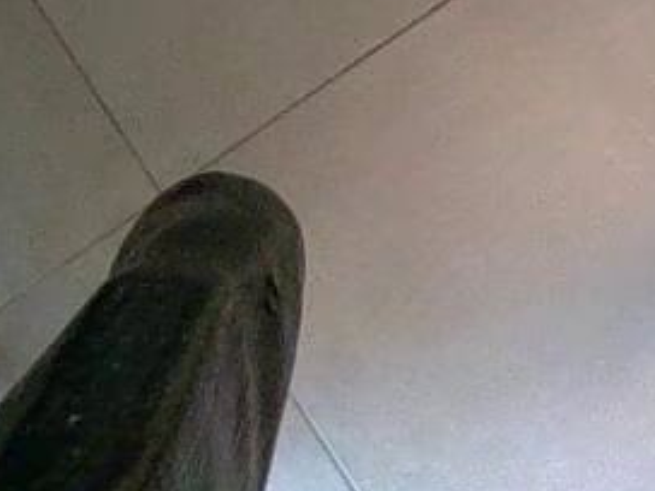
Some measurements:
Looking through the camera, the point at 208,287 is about 78 mm away.
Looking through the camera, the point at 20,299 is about 787 mm away.
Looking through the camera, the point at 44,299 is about 781 mm away.
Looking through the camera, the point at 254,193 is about 98 mm away.
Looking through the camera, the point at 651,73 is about 585 mm away.
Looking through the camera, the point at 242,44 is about 672 mm away.
